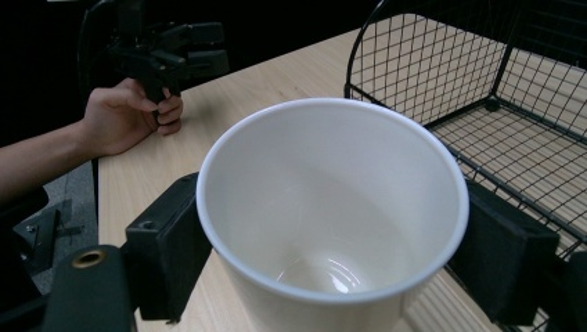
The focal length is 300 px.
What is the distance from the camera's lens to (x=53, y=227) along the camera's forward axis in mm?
1202

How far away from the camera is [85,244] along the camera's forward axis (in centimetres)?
114.0

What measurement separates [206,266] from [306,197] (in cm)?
17.8

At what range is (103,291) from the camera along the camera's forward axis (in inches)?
1.98

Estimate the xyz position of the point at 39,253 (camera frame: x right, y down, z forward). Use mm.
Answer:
(-950, 331, 1119)

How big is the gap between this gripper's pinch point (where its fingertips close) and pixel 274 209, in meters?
0.019

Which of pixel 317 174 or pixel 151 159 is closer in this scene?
pixel 317 174

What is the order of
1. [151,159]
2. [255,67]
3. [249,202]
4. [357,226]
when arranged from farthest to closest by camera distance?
[255,67], [151,159], [357,226], [249,202]

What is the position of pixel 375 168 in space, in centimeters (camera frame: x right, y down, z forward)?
(2.8, 0.1, 10.2)

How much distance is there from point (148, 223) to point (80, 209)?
1504mm

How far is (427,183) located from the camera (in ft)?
0.289

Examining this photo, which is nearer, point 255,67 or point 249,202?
point 249,202

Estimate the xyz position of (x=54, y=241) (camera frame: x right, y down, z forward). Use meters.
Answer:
(-0.928, 0.295, 1.163)

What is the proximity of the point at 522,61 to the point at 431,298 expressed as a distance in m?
0.375

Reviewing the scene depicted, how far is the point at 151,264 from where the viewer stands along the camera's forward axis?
0.064m

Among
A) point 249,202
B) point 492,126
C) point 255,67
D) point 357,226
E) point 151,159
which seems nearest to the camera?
point 249,202

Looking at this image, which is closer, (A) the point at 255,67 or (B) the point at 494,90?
(B) the point at 494,90

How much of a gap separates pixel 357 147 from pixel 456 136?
0.278 meters

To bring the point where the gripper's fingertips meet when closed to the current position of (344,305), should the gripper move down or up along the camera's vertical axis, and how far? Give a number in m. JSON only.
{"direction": "down", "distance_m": 0.018}

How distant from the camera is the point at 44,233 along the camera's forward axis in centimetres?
118.8

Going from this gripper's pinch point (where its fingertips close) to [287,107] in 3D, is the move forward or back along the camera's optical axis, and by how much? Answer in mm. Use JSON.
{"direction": "back", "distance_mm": 18}

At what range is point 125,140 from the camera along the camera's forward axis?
38.7 cm

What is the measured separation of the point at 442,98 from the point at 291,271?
0.340 metres

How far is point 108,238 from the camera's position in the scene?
0.297 metres

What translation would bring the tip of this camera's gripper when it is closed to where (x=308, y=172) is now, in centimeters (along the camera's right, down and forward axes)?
(-0.3, -0.4, 0.0)

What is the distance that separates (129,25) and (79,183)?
4.527 feet

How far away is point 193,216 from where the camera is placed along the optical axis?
7.7 centimetres
